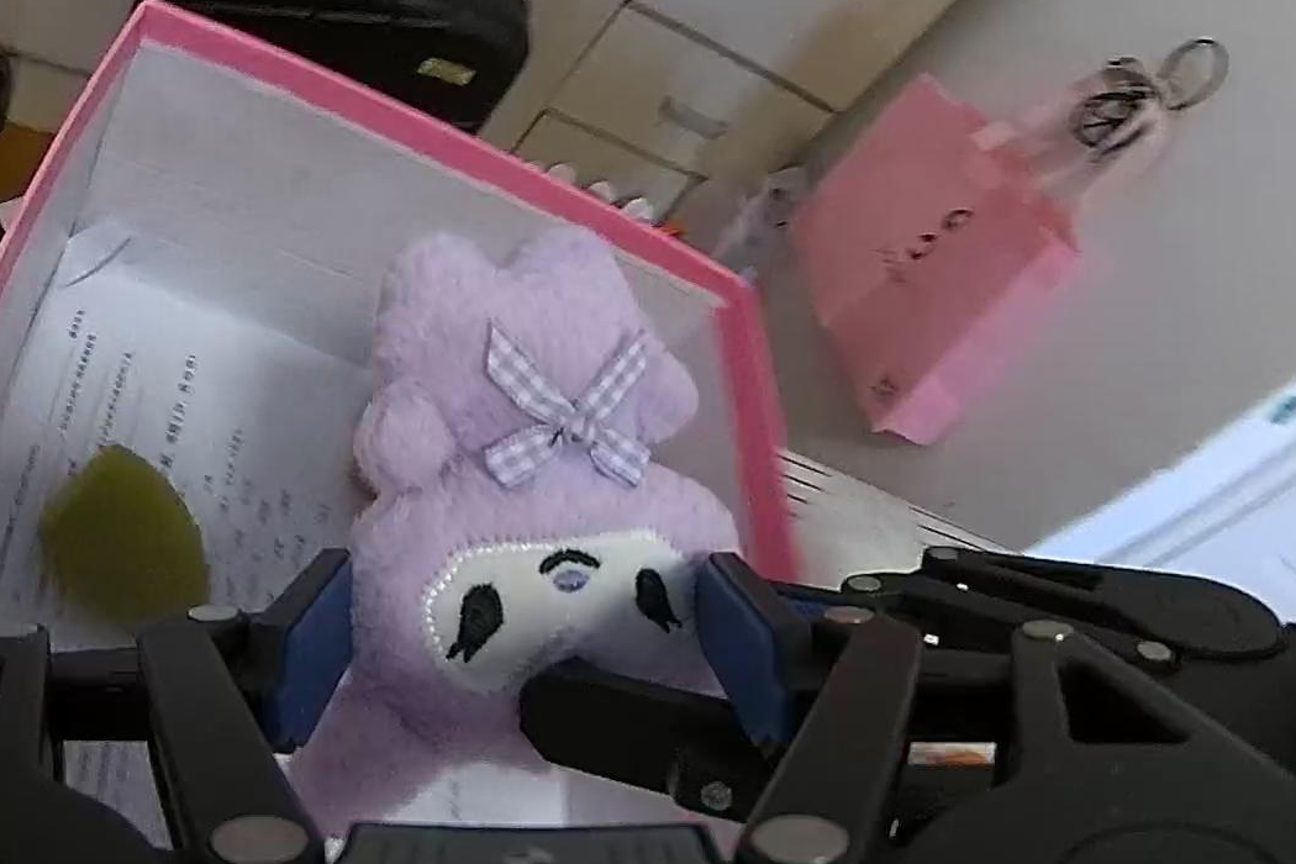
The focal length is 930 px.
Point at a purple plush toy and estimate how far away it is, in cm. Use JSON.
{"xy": [527, 535], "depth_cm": 14.5}
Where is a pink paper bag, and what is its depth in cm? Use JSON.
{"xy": [932, 245], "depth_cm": 85.2}
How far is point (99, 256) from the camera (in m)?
0.27
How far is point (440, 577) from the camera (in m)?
0.14
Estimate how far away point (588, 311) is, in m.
0.16
